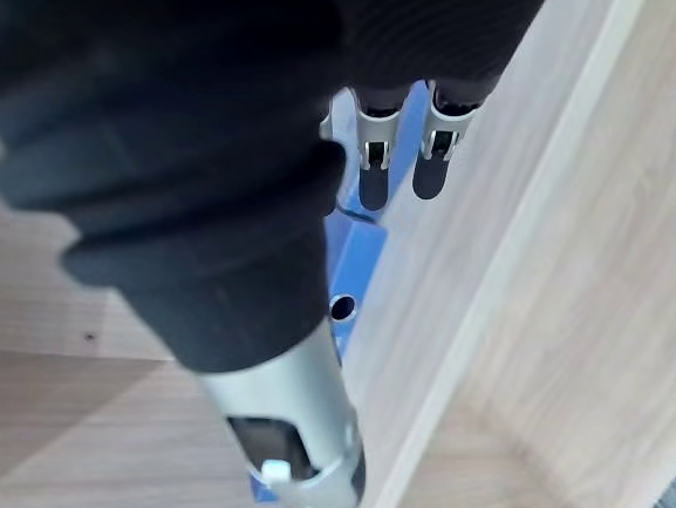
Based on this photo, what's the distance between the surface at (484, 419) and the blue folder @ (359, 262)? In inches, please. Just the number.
18.8
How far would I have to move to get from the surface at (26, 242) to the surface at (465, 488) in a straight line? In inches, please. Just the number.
24.2
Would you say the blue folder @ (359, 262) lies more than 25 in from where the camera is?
no
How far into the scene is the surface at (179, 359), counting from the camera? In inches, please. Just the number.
2.3
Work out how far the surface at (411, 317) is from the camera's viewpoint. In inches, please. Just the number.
9.3
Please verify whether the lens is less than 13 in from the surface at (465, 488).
no
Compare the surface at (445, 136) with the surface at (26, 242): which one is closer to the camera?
surface at (445, 136)
